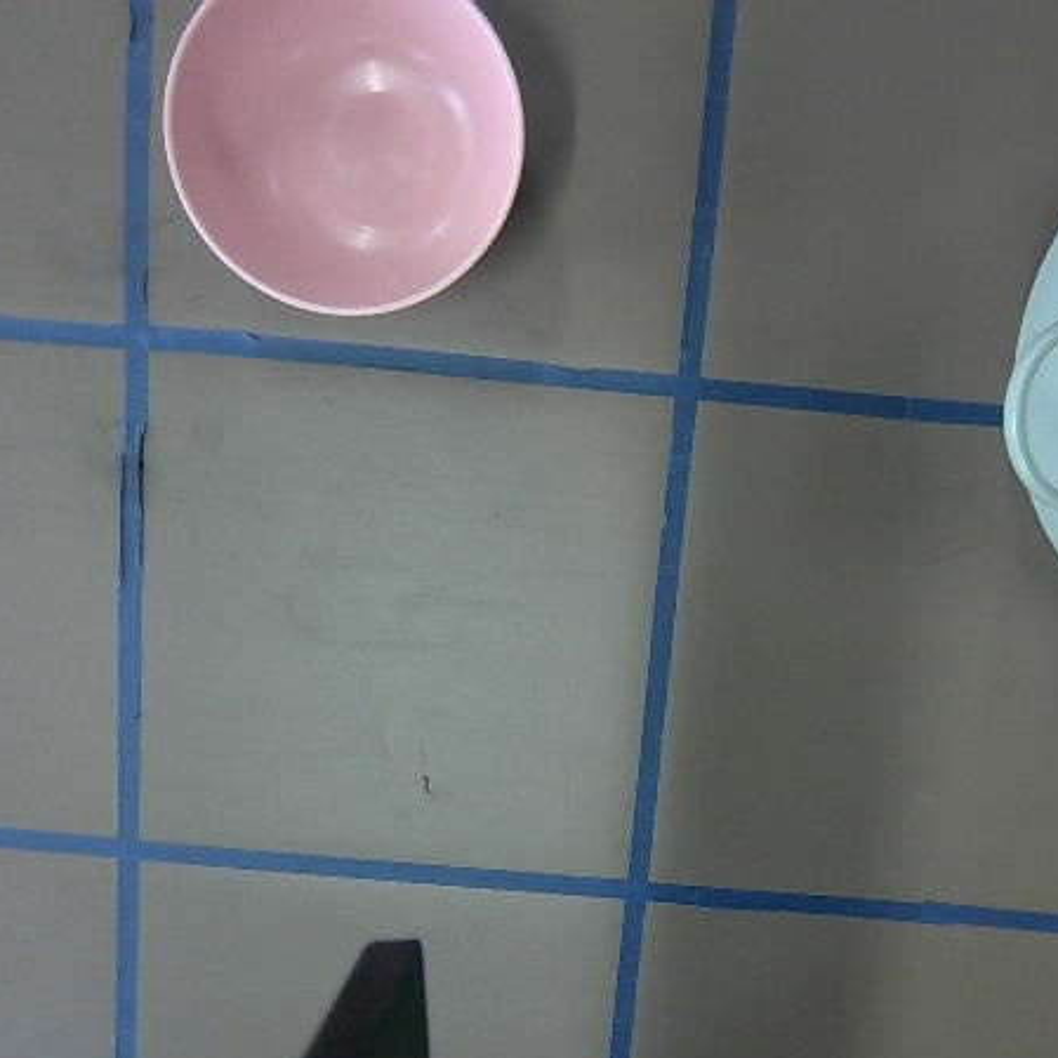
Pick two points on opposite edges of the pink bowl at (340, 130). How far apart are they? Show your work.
Actual size ≈ 13.2 cm
Edges: (168, 157), (521, 157)
Size in pixels = 521 - 168 = 353 px
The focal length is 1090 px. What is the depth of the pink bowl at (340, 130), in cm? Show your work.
Distance = focal length · actual size / size in pixels = 1090 · 13.2 / 353 = 40.8 cm
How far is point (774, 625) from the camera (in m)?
0.498
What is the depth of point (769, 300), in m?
0.473
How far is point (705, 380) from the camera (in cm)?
47.9
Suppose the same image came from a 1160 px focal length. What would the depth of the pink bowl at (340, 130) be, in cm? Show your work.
Distance = focal length · actual size / size in pixels = 1160 · 13.2 / 353 = 43.4 cm
